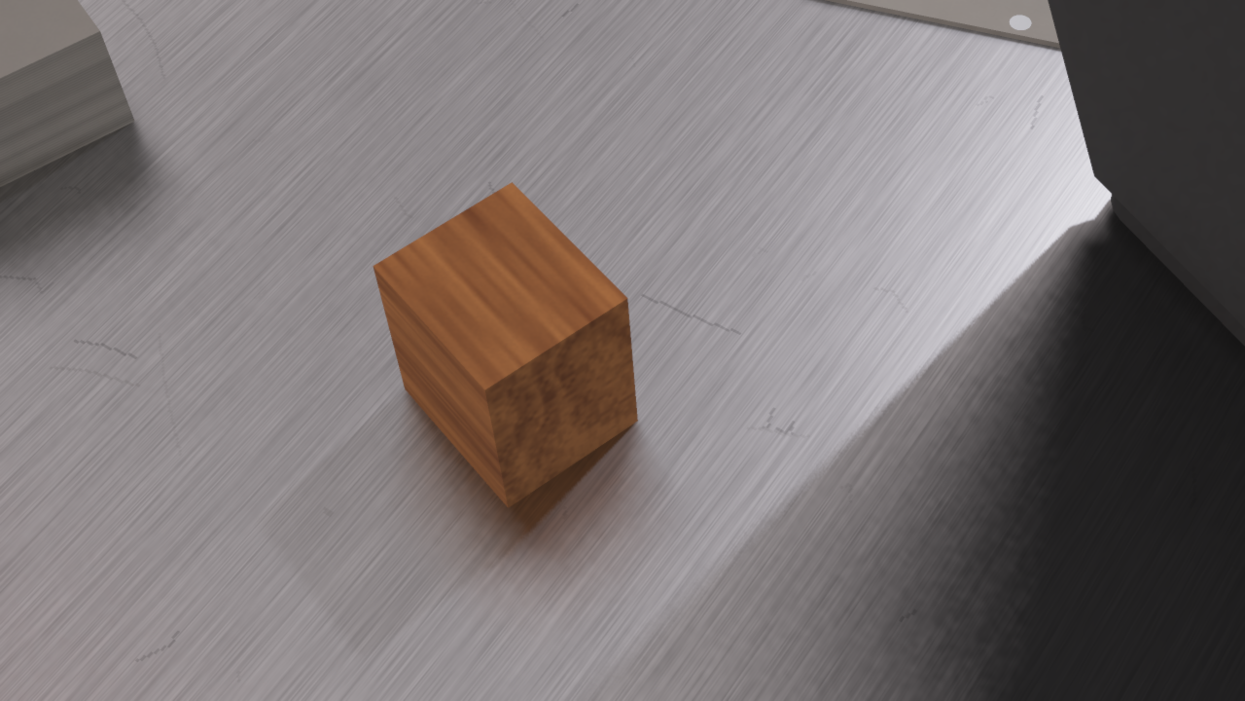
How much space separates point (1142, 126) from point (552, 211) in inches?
5.20

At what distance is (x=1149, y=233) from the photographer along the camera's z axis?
0.39m

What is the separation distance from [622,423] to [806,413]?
0.04 m

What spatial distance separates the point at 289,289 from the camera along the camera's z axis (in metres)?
0.41

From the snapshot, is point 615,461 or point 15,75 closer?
point 615,461

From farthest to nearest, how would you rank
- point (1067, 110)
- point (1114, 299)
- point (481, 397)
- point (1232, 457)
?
1. point (1067, 110)
2. point (1114, 299)
3. point (1232, 457)
4. point (481, 397)

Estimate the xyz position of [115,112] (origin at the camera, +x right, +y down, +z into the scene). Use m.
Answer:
(-0.118, -0.055, 0.431)

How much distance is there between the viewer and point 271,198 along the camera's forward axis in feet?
1.38

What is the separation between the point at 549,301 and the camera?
0.35m

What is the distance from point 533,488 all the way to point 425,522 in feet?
0.07

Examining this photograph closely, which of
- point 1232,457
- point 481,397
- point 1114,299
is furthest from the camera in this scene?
point 1114,299

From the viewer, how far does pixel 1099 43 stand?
13.09 inches

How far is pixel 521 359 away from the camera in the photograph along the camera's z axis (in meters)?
0.34

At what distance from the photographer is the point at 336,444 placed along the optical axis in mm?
380

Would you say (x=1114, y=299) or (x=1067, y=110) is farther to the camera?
(x=1067, y=110)

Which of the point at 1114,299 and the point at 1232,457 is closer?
the point at 1232,457

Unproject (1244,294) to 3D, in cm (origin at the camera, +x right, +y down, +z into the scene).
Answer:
(12.0, -1.1, 35.8)

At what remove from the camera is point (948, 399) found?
379 millimetres

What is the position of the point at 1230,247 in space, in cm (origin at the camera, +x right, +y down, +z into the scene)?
(11.3, -1.9, 34.5)

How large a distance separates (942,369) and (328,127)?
153mm

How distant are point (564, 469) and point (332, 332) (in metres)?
0.06

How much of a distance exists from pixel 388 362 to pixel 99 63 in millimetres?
100

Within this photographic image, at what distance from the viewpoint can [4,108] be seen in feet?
1.35
